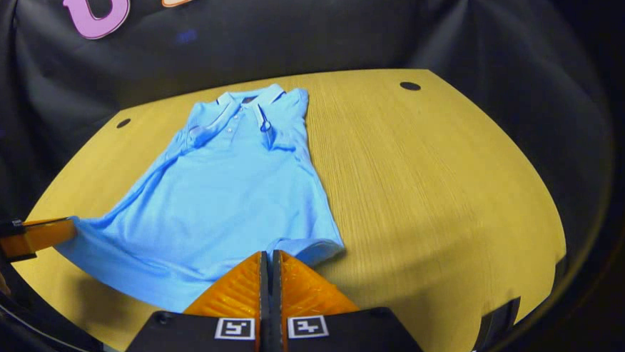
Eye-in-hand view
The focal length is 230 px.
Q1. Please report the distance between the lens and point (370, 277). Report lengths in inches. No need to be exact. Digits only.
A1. 8

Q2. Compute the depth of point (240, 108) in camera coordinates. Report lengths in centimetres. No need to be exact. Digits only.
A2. 46

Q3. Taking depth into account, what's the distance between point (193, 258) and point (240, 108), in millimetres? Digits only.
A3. 373

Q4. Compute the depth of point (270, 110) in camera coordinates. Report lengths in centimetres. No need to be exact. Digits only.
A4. 45

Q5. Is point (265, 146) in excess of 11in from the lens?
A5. yes

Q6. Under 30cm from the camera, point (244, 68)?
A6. no

